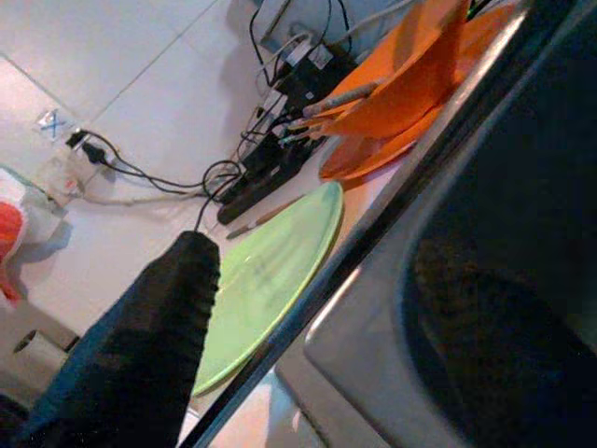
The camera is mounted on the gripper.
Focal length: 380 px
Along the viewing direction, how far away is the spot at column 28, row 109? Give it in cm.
Roughly 73.2 centimeters.

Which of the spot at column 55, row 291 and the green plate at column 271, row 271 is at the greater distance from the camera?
The spot at column 55, row 291.

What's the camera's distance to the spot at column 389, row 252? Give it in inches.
Roughly 9.4 inches.

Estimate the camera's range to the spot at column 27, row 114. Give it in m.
Roughly 0.732 meters.

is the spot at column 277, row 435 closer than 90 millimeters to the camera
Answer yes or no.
No.

